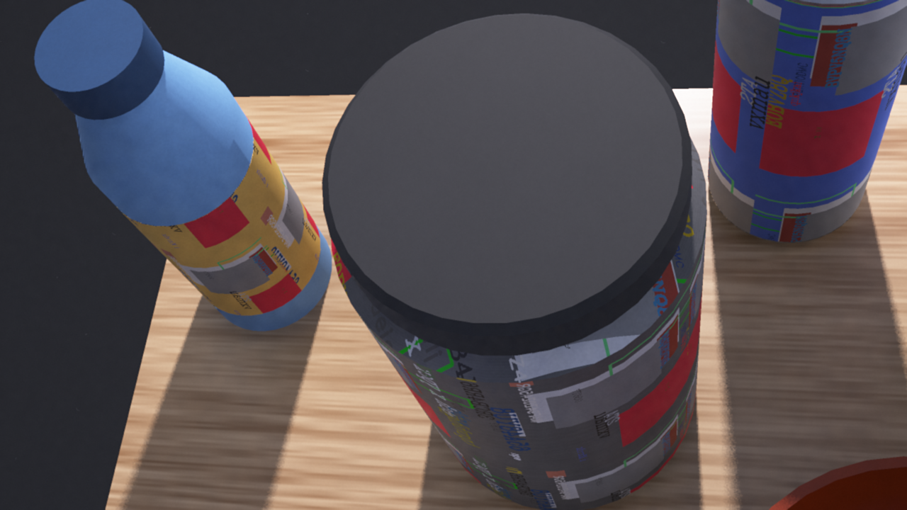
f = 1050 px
(1) What depth would a depth sensor at the camera report for the jar at pixel <528, 251>?
Solution: 213 mm
(2) Along the viewing direction, how far away is the bottle at pixel <185, 166>?
Solution: 295 mm
(3) What's the range from the camera to the surface at <8, 188>?
Solution: 1425 mm
(4) For this image, determine the depth of the surface at <852, 176>.
Solution: 326 mm
(5) Tell me how far it is between the jar at pixel <528, 251> and the bottle at pixel <185, 166>.
Solution: 124 mm
(6) Taking the surface at <487, 462> as the reference, how far behind it is the surface at <91, 294> in depth?
Solution: 1030 mm
